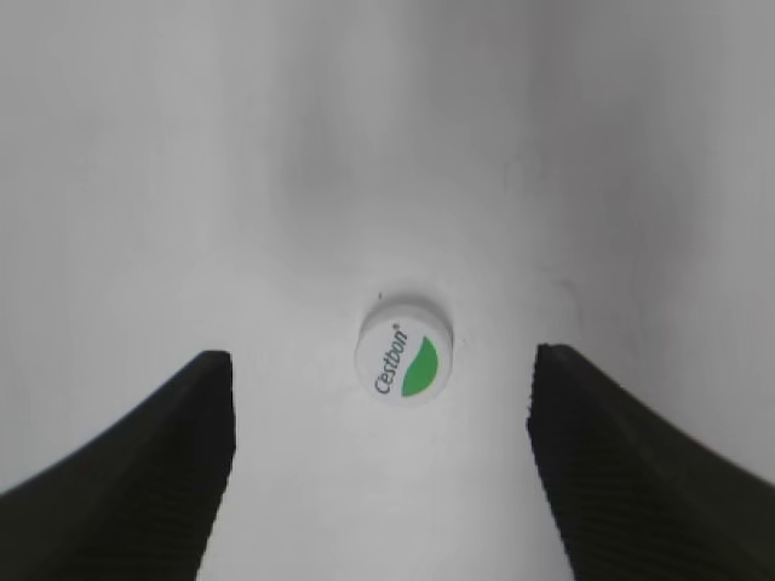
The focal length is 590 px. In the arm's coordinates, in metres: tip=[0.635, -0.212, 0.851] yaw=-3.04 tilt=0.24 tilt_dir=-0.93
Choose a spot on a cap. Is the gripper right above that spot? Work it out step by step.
Cap: pixel (406, 356)
Spot straight below the gripper: (407, 300)
Offset right in the picture ≈ 0.000 m
Offset up in the picture ≈ -0.017 m
Picture right, in the arm's axes = (cos(yaw), sin(yaw)) = (cos(-3.04), sin(-3.04)) = (-0.995, -0.101)
Picture up, in the arm's axes = (-sin(yaw), cos(yaw)) = (0.101, -0.995)
Move = offset right × picture right + offset up × picture up = 0.000 × (-0.995, -0.101) + (-0.017) × (0.101, -0.995) = (-0.002, 0.017) m
Goal = tip + move = (0.635, -0.212) + (-0.002, 0.017) = (0.633, -0.195) m
Length of the move = √((-0.002)² + 0.017²) = 0.017 m
Lined up (within 0.02 m)? 0.017 < 0.02, so yes
